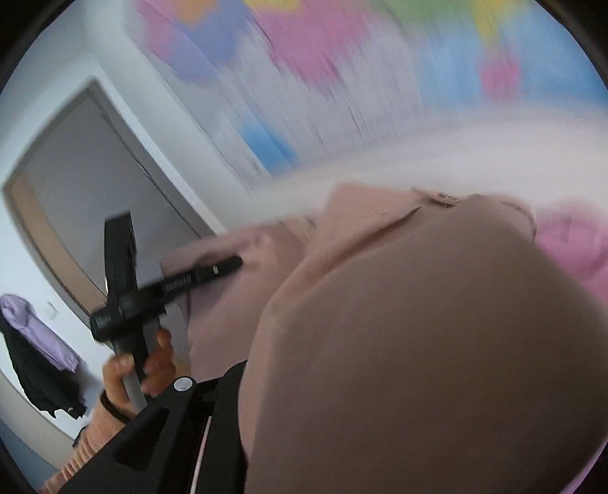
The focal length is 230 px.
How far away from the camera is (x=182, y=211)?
1.01 metres

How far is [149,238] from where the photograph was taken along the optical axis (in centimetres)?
94.6

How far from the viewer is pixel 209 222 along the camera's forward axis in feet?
3.49

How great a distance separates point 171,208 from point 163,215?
0.05m

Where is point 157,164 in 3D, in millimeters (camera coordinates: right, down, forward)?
(-694, -457, 895)

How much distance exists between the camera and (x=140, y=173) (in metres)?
0.86

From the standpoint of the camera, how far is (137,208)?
891 millimetres

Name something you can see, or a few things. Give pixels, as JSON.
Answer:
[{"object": "garment", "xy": [437, 361]}, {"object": "grey door", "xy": [83, 198]}]

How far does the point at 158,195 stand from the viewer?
93.8 centimetres

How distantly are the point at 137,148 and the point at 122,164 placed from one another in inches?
4.05

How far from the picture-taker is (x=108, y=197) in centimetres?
78.8

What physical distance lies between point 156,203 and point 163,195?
0.06 metres

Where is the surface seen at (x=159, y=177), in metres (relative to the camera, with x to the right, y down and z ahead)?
(-0.686, -0.397, 0.920)

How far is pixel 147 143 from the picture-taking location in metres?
0.80
